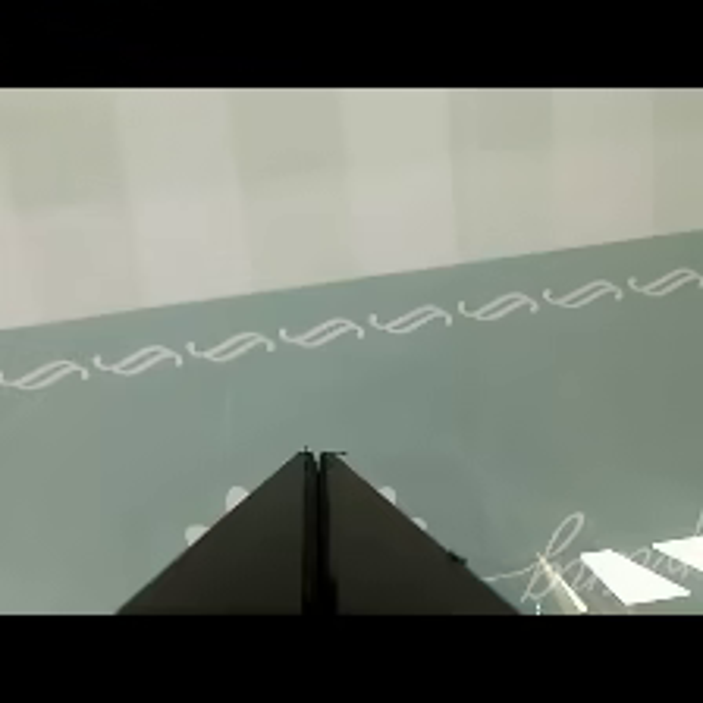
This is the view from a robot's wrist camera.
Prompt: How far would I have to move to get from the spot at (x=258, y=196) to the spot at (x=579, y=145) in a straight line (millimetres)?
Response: Estimated: 124 millimetres.

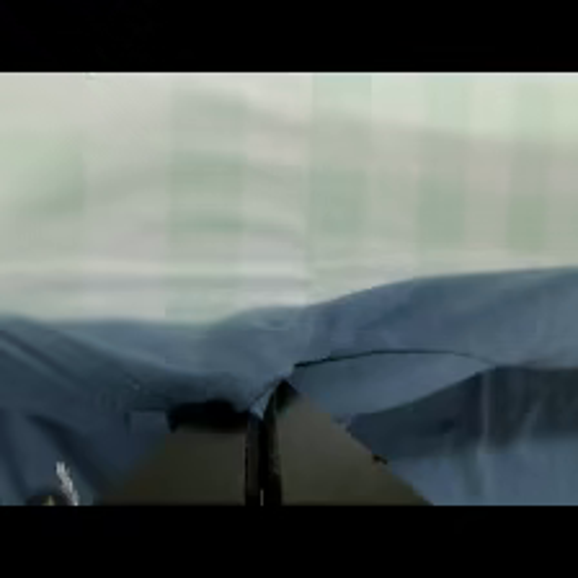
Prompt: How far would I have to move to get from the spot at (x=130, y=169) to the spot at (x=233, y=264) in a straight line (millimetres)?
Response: Estimated: 72 millimetres.

